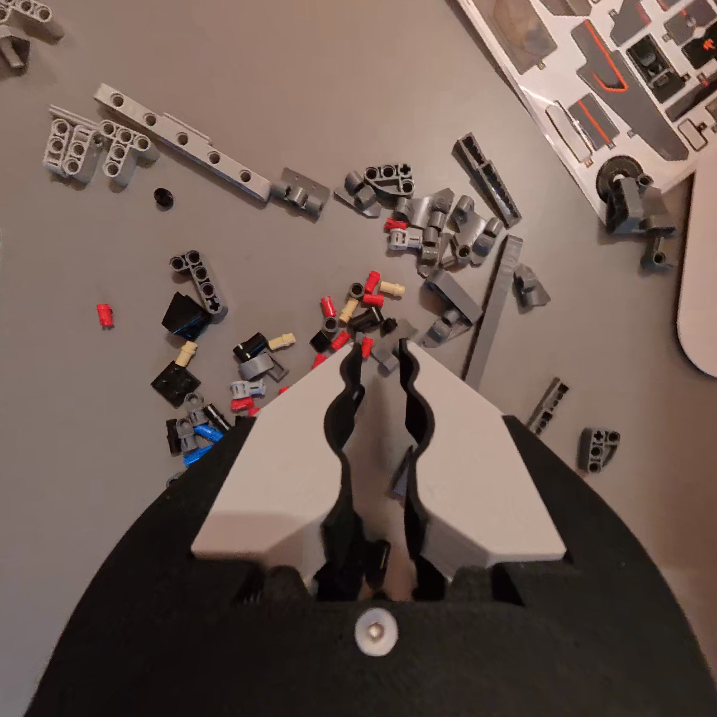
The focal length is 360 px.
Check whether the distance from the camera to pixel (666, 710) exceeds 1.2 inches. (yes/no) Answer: yes
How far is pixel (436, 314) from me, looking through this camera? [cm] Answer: 18.3 centimeters
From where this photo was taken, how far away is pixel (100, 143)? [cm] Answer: 18.5 centimeters
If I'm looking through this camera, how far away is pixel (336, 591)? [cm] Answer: 17.4 centimeters
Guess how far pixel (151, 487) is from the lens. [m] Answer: 0.182 meters
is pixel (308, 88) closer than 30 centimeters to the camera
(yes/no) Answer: yes
